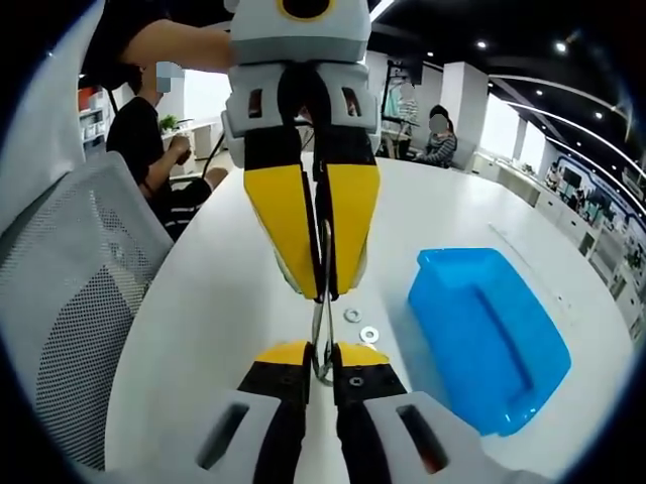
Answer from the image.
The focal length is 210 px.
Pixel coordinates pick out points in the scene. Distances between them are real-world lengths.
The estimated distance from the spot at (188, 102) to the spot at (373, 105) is 519.0 centimetres.
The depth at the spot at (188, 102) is 309.8 centimetres.
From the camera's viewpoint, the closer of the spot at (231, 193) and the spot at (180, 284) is the spot at (180, 284).
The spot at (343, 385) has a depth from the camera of 6.8 centimetres.
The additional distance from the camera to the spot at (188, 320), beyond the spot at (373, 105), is 6.6 centimetres.
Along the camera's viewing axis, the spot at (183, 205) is 67.0 centimetres out.
